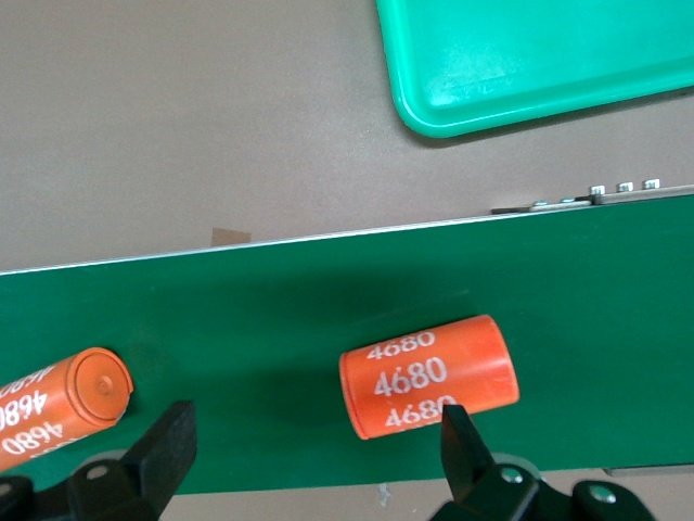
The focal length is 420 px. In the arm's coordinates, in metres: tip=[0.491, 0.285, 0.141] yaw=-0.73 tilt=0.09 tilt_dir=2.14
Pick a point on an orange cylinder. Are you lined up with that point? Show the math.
Orange cylinder: pixel (73, 398)
Going straight down, the gripper lands at: (336, 369)
Gap right in the image ≈ -0.136 m
Gap up in the image ≈ -0.014 m
Image right, in the arm's axes = (cos(yaw), sin(yaw)) = (cos(-0.73), sin(-0.73)) = (0.745, -0.667)
Image up, in the arm's axes = (-sin(yaw), cos(yaw)) = (0.667, 0.745)
Move = gap right * image right + gap up * image up = -0.136 * (0.745, -0.667) + (-0.014) * (0.667, 0.745) = (-0.111, 0.080) m
Target = tip + move = (0.491, 0.285) + (-0.111, 0.080) = (0.380, 0.365) m
Distance to move = sqrt((-0.111)^2 + 0.080^2) = 0.137 m
Lined up (within 0.02 m)? 0.137 >= 0.02, so no
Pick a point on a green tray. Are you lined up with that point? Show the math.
Green tray: pixel (475, 65)
Going straight down, the gripper lands at: (336, 369)
Gap right in the image ≈ 0.087 m
Gap up in the image ≈ 0.179 m
Image right, in the arm's axes = (cos(yaw), sin(yaw)) = (cos(-0.73), sin(-0.73)) = (0.745, -0.667)
Image up, in the arm's axes = (-sin(yaw), cos(yaw)) = (0.667, 0.745)
Move = gap right * image right + gap up * image up = 0.087 * (0.745, -0.667) + 0.179 * (0.667, 0.745) = (0.184, 0.075) m
Target = tip + move = (0.491, 0.285) + (0.184, 0.075) = (0.675, 0.360) m
Distance to move = sqrt(0.184^2 + 0.075^2) = 0.199 m
Lined up (within 0.02 m)? 0.199 >= 0.02, so no
